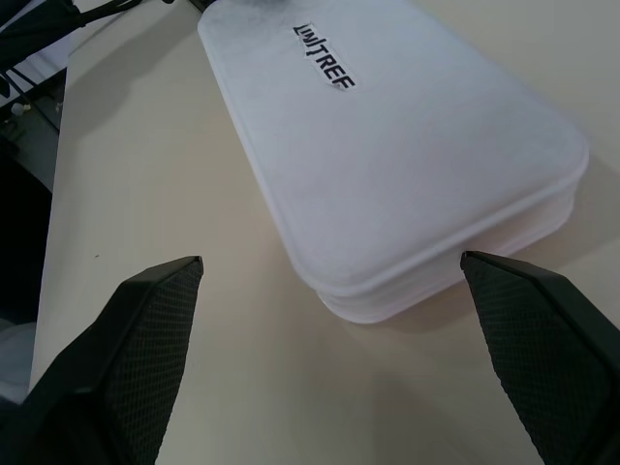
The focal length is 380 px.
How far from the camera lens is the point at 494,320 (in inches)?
3.33

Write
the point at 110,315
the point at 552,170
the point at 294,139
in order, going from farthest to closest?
1. the point at 294,139
2. the point at 552,170
3. the point at 110,315

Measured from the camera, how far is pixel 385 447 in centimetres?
11.0

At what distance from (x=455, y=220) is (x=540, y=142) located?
3.2 cm

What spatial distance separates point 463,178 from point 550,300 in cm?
4.4

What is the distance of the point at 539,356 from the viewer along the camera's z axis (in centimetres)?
6.8

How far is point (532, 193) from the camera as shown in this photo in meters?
0.096

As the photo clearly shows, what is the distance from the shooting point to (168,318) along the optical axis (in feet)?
0.246

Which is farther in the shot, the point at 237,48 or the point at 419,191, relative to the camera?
the point at 237,48

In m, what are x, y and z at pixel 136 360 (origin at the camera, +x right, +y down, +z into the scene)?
(-0.027, 0.021, 0.062)

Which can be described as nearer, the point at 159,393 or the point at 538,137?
the point at 159,393

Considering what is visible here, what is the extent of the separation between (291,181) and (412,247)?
4.5cm

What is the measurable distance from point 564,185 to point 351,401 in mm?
88

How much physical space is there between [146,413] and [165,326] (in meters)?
0.015

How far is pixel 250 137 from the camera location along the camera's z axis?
141mm

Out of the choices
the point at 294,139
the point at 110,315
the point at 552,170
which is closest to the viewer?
the point at 110,315

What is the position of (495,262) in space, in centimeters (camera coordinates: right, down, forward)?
(4.3, 0.7, 8.6)

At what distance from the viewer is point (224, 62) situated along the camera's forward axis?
0.176 m

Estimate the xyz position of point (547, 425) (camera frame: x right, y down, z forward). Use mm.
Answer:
(42, 34, 66)

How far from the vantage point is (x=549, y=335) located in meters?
0.066

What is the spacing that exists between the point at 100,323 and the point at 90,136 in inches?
10.90

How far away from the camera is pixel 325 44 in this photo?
0.159 meters
